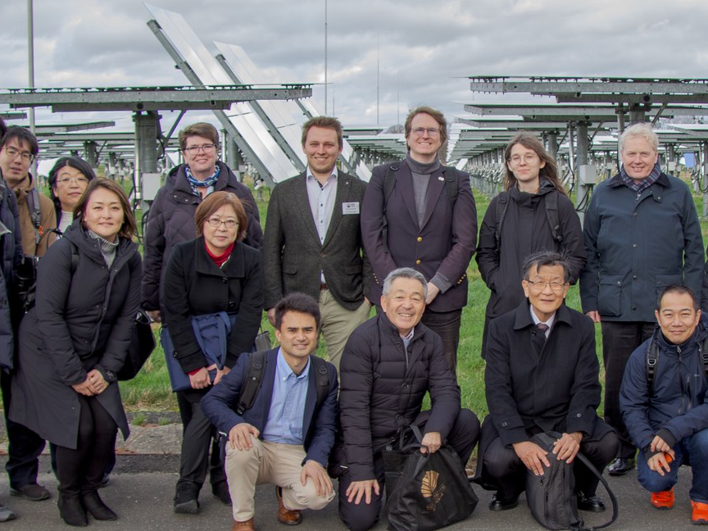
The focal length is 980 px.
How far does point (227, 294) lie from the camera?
593cm

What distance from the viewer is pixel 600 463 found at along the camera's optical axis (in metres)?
5.17

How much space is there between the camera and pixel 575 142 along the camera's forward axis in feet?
78.5

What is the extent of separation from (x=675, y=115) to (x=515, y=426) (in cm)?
1759

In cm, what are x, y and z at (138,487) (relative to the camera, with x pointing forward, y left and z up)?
(589, 124, -131)

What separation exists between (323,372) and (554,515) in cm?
145

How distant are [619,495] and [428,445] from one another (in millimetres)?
1225

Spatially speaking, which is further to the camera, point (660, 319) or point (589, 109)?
point (589, 109)

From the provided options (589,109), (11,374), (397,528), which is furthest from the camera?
(589,109)

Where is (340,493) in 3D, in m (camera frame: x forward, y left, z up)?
(5.13, 0.06, -1.19)

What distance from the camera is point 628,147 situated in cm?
589

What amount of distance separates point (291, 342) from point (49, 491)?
178 cm

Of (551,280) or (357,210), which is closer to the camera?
(551,280)

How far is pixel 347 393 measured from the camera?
520 centimetres

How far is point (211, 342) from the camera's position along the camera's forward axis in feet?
19.4

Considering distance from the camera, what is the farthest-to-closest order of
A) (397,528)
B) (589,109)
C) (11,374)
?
(589,109)
(11,374)
(397,528)

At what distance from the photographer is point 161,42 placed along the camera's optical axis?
18904 mm

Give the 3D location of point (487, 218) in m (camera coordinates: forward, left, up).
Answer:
(6.25, -0.87, 0.30)

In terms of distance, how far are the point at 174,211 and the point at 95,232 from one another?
1.15 meters

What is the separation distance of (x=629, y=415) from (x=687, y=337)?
54 cm

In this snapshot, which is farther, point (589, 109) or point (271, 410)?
point (589, 109)

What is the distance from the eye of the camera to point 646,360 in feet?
17.5

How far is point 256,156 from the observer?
80.1 feet
